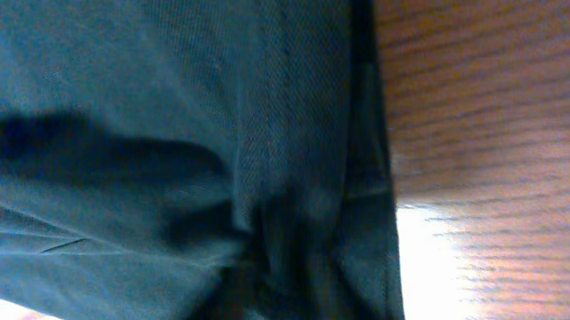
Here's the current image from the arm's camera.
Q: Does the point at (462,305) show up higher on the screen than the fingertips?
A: No.
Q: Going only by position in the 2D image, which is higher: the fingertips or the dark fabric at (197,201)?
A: The dark fabric at (197,201) is higher in the 2D image.
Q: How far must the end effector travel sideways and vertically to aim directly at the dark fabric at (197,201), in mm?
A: 32 millimeters left and 11 millimeters up should do it.
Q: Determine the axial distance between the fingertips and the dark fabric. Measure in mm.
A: About 20 millimeters, forward only.
